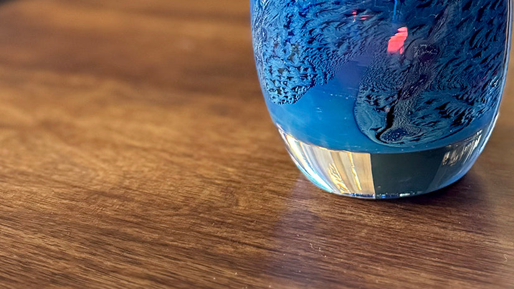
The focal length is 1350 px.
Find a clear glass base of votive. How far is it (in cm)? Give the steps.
Position in the image: (385, 167)
Opposite edges: (299, 169), (472, 164)
Size in pixels = √((472 − 299)² + (169 − 164)²) = 173 px
True size ≈ 5.2 cm
Depth = focal length × true size ÷ size in pixels = 1350 × 5.2 ÷ 173 = 40.6 cm
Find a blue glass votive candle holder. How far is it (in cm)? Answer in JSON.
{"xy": [382, 26], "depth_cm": 37.7}
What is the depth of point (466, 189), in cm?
42.0
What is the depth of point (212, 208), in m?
0.408
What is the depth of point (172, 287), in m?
0.366
